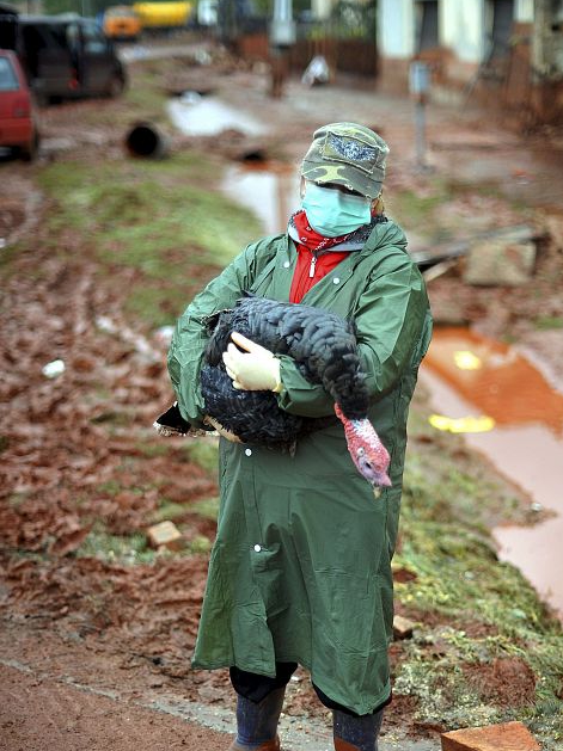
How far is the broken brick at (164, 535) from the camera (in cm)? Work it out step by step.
Opposite edges: (149, 542), (178, 529)
Actual size ≈ 16.0 cm
Size in the image = √((178 − 149)² + (542 − 529)²) = 32 px
Focal length ≈ 1030 px
Depth = focal length × actual size / size in the image = 1030 × 16.0 / 32 = 515.0 cm
